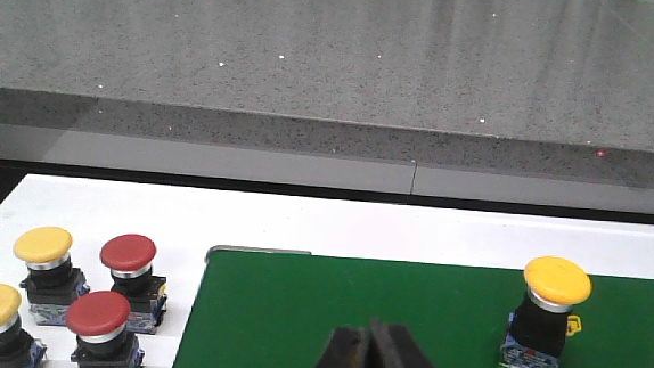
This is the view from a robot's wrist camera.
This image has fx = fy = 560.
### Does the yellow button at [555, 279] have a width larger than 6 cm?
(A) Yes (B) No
B

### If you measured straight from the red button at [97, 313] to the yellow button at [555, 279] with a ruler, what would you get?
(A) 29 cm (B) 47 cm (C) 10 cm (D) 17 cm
A

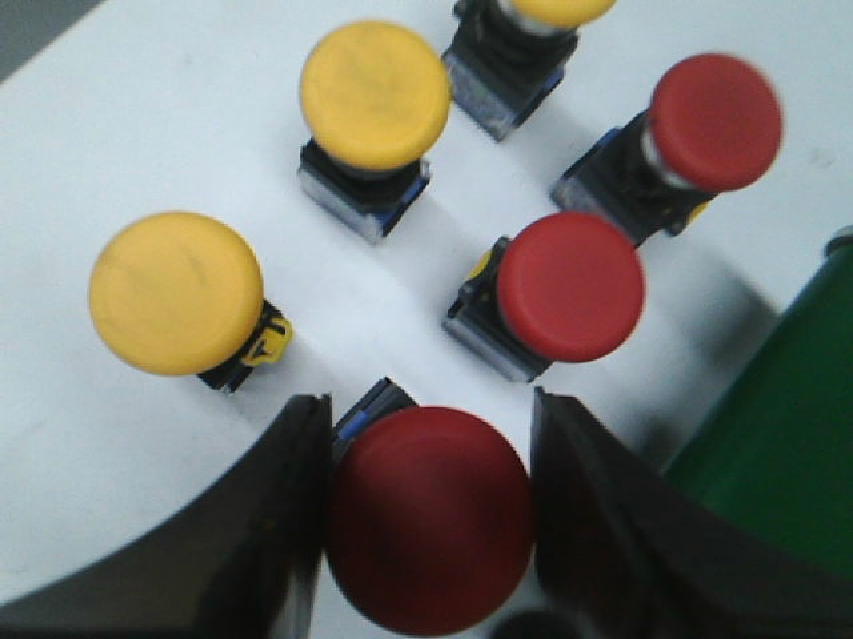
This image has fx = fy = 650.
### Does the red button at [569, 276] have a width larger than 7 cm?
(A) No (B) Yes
A

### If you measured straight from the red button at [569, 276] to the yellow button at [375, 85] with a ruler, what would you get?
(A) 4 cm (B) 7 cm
B

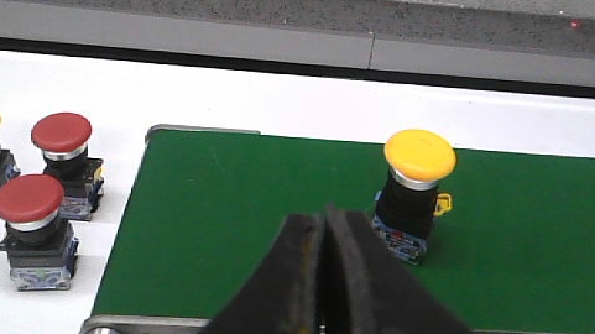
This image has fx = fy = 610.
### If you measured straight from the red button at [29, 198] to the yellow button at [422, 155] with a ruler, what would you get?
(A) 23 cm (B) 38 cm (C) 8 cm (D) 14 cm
A

